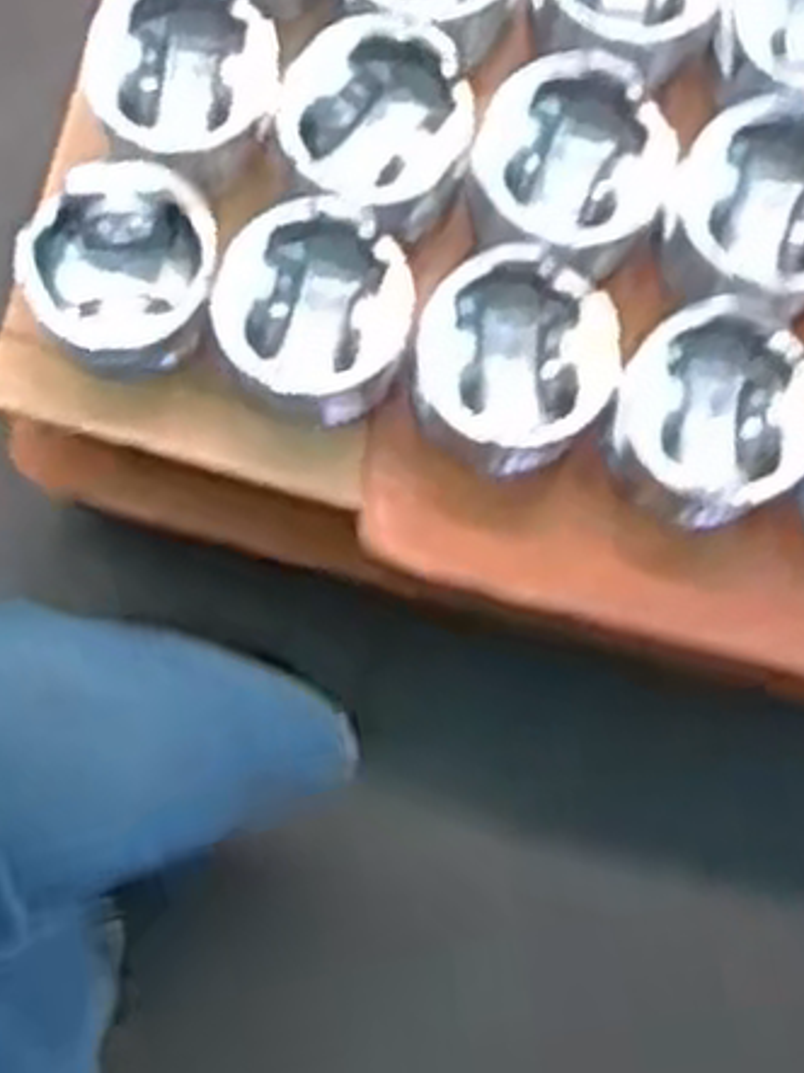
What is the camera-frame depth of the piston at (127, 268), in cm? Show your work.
Edges: (112, 159), (112, 376)
Real size parallel to the image plane ≈ 13.1 cm
Size in pixels = 376 − 159 = 217 px
Focal length ≈ 1820 px
Depth = focal length × real size / size in pixels = 1820 × 13.1 / 217 = 109.9 cm
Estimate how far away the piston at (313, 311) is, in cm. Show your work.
Edges: (316, 197), (316, 426)
Real size parallel to the image plane ≈ 13.6 cm
Size in pixels = 426 − 197 = 229 px
Depth = focal length × real size / size in pixels = 1820 × 13.6 / 229 = 108.1 cm
